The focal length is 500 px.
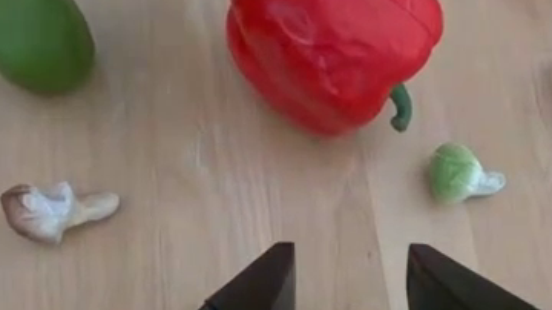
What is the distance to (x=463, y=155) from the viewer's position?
0.216 meters

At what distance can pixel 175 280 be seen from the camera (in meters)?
0.205

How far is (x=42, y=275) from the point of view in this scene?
19.9 cm

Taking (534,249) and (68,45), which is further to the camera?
(534,249)

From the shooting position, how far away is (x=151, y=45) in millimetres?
239

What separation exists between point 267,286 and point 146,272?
0.447ft

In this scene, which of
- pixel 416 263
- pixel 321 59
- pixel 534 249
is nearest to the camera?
pixel 416 263

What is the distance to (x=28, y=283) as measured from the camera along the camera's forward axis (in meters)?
0.197

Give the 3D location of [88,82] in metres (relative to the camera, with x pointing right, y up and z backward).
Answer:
(-0.083, 0.032, -0.229)

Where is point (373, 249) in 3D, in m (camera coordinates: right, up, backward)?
(0.044, -0.042, -0.220)

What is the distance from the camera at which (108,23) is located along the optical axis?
240mm

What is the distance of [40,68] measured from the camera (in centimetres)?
19.9

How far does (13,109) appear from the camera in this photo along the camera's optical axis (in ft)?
0.722

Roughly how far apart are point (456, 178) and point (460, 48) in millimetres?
87

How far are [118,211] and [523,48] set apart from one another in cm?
22.8

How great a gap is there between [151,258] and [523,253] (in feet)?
0.563

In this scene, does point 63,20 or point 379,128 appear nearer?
point 63,20

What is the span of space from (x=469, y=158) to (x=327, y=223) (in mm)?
69

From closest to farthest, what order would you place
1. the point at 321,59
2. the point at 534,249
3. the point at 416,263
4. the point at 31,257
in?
the point at 416,263, the point at 321,59, the point at 31,257, the point at 534,249

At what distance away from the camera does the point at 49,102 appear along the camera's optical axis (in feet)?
0.734

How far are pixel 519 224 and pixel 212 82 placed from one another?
0.163 metres

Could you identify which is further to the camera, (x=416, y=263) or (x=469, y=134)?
(x=469, y=134)

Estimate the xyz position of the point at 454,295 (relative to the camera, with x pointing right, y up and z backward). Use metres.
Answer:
(0.028, -0.022, -0.076)
